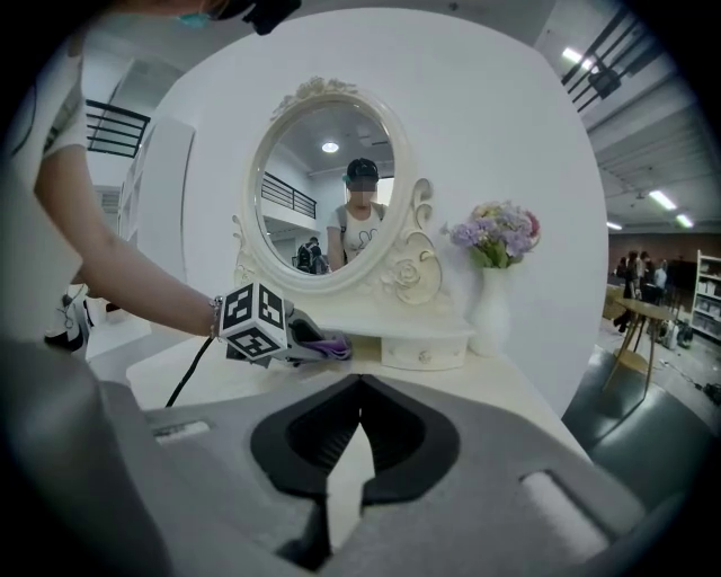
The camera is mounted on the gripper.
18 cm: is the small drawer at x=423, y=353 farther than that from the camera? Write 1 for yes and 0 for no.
1
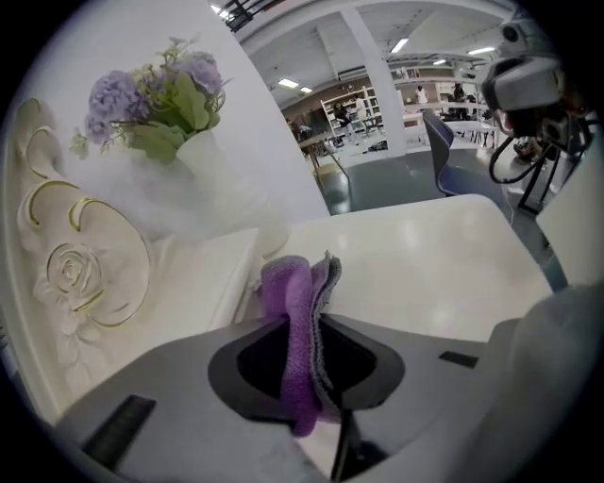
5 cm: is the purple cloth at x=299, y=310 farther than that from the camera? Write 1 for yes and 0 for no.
1
